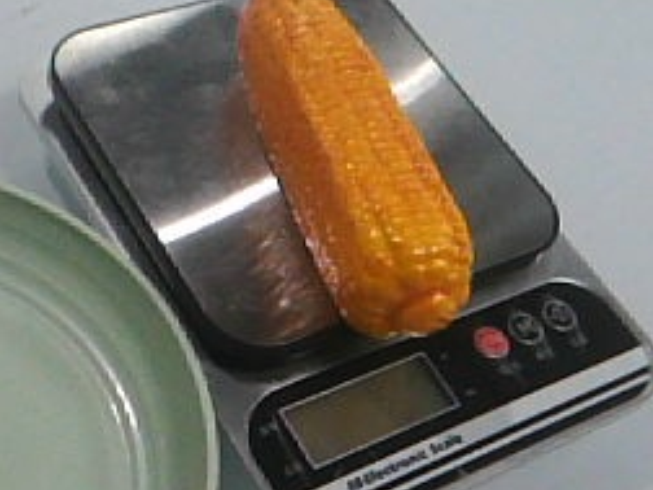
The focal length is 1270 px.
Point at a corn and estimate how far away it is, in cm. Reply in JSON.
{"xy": [366, 193], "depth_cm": 36.1}
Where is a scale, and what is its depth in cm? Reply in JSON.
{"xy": [356, 429], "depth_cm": 37.6}
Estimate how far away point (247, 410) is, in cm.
37.2
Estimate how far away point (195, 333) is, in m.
0.379
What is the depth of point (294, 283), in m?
0.386
